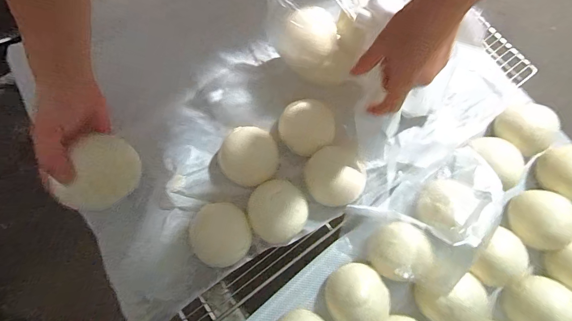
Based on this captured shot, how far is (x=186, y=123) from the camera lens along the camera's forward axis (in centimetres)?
45.4

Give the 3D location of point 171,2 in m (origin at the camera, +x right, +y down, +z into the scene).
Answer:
(-0.201, -0.278, 0.512)

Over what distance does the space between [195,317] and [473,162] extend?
45.5 centimetres

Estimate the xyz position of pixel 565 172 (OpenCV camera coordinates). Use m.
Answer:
(0.425, 0.018, 0.443)

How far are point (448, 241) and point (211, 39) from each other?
47.5 cm

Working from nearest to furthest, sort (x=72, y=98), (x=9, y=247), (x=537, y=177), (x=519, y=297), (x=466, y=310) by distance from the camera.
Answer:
1. (x=72, y=98)
2. (x=466, y=310)
3. (x=519, y=297)
4. (x=537, y=177)
5. (x=9, y=247)

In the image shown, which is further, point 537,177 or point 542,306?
point 537,177

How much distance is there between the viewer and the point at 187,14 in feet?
1.671

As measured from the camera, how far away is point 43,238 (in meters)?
0.888

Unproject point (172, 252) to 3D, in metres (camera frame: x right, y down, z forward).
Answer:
(-0.161, 0.131, 0.411)

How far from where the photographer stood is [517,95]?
1.606 ft

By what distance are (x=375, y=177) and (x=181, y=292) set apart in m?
0.333

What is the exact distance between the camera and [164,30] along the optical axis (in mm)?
497

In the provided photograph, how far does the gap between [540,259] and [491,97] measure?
26.6 cm

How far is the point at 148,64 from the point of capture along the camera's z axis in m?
0.478

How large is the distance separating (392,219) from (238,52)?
1.192ft

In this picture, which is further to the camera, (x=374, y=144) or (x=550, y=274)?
(x=550, y=274)

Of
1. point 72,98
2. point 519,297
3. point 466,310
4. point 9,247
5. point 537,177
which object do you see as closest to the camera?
point 72,98

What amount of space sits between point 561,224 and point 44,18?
0.695 meters

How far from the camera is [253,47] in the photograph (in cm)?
49.9

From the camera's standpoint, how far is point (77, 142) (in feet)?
0.983

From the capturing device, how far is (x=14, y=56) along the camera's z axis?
1.546 ft

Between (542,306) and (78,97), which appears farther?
(542,306)
